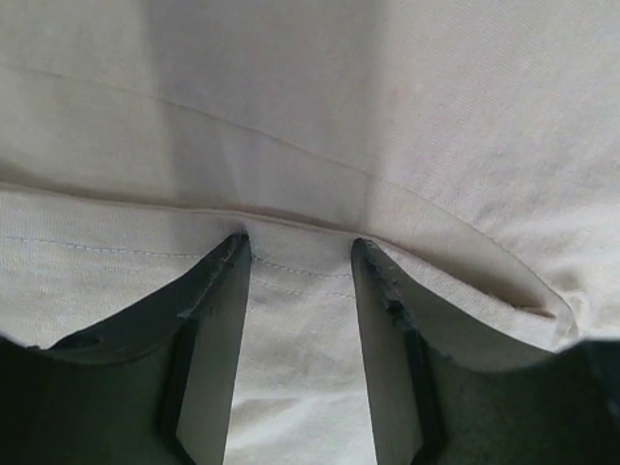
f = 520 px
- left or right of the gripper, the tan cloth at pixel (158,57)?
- left
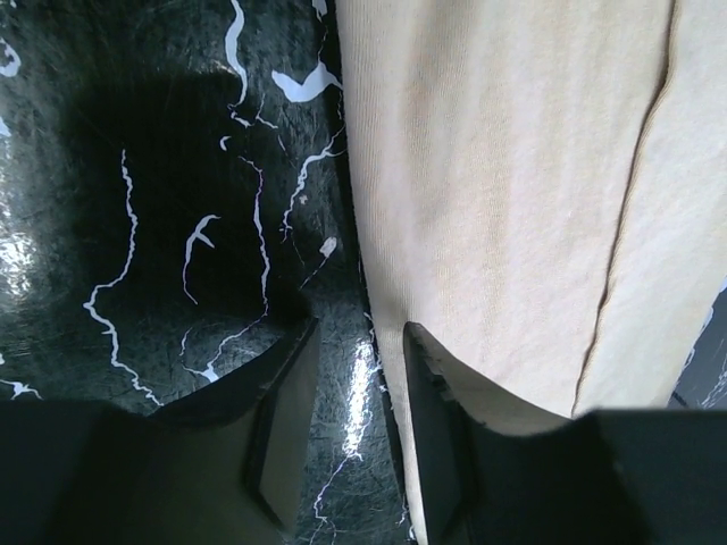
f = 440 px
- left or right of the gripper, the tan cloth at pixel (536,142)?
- right
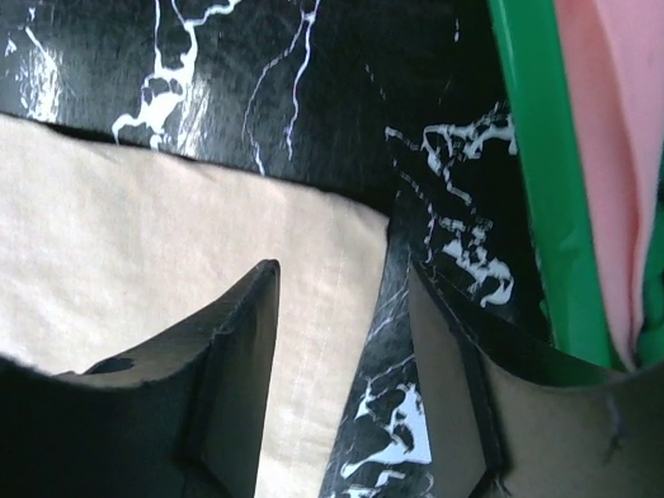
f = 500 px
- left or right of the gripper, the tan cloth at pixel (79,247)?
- left
